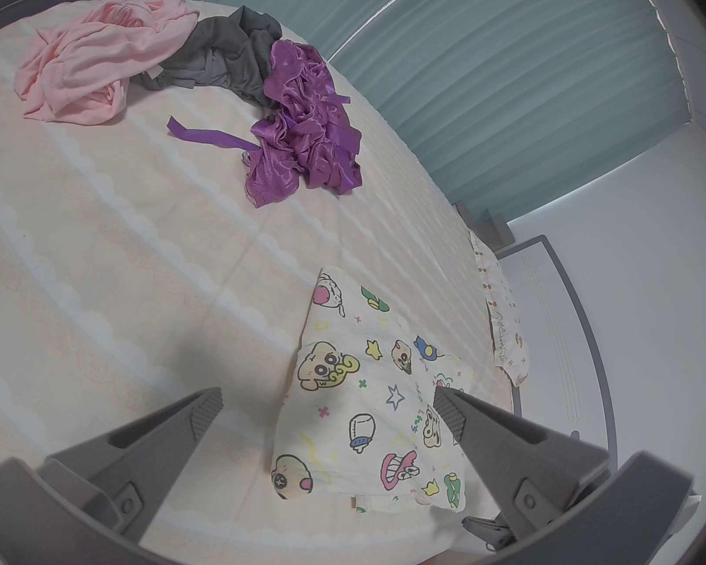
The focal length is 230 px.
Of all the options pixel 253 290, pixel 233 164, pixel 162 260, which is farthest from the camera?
pixel 233 164

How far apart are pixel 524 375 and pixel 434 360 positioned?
0.972m

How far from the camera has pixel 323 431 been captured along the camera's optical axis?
5.46 inches

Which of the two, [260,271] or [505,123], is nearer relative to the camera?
[260,271]

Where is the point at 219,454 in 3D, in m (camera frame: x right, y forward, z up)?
(-0.086, 0.113, -0.117)

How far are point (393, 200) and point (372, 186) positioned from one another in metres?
0.074

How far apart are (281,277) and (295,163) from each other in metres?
0.152

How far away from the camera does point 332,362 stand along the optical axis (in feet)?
0.569

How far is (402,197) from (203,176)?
50.8 cm

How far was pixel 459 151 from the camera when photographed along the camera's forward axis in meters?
1.280

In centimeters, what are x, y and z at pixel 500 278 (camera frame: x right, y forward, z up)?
(72.2, 101.6, 1.7)

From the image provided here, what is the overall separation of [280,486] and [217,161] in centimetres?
29.3

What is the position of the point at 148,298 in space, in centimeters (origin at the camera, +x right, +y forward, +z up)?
(-13.8, 11.7, -1.2)

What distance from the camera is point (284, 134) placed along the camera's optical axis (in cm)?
25.5

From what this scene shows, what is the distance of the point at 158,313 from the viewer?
12.0 cm

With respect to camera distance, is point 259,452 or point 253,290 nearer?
point 259,452

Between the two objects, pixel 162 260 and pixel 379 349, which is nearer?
pixel 162 260

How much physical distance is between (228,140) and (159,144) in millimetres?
77

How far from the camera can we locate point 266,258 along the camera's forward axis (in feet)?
0.680

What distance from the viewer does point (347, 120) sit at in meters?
0.369

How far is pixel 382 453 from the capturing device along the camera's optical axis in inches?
6.31

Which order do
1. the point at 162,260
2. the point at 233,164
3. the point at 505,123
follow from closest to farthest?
the point at 162,260 < the point at 233,164 < the point at 505,123

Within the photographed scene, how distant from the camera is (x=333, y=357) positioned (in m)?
0.177
